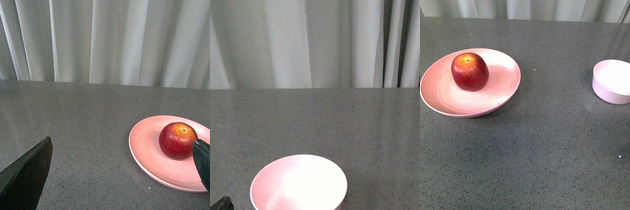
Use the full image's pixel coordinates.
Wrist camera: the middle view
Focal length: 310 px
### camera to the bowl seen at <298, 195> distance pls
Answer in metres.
It's 0.411 m away.

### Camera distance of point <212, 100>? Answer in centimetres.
Close to 68.4 cm.

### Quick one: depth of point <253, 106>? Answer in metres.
0.653 m.

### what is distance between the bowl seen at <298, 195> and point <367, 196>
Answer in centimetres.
About 9.4 cm apart.

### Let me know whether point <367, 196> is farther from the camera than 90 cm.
No.

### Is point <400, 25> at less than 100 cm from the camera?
Yes.

